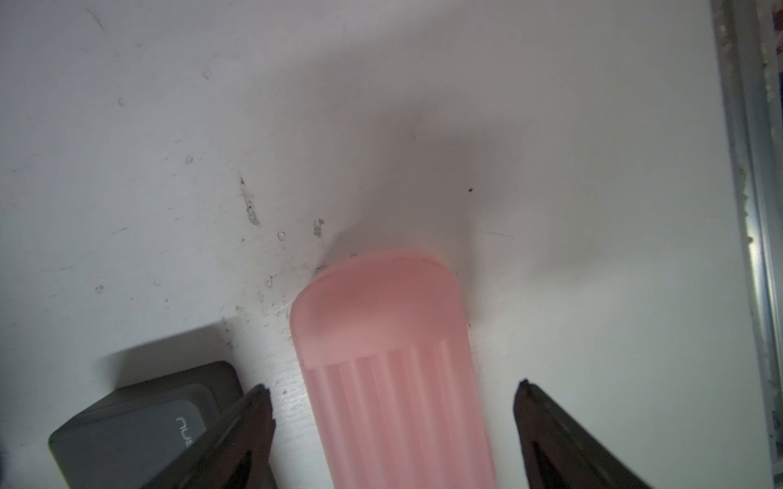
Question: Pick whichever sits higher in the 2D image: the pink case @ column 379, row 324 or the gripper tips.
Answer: the pink case @ column 379, row 324

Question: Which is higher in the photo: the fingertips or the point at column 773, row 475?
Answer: the fingertips

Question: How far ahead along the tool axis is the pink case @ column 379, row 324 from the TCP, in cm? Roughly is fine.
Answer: 3

